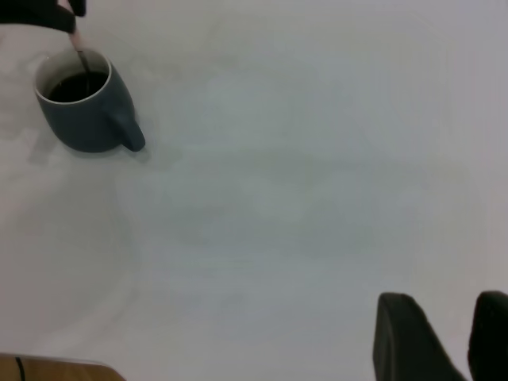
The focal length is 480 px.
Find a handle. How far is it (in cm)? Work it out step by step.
Pixel: (124, 123)
Edge pixels: (114, 106), (139, 149)
Size in the image = √((139 - 114)² + (149 - 106)²) = 50 px
True size ≈ 5.9 cm
Depth = focal length × true size / size in the image = 480 × 5.9 / 50 = 56.6 cm
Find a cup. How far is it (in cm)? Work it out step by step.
Pixel: (96, 123)
Edge pixels: (48, 123), (127, 89)
Size in the image = √((127 - 48)² + (123 - 89)²) = 86 px
True size ≈ 9.6 cm
Depth = focal length × true size / size in the image = 480 × 9.6 / 86 = 53.6 cm
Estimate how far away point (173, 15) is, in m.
0.70
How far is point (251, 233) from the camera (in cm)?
53.0
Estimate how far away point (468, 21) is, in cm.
70.5
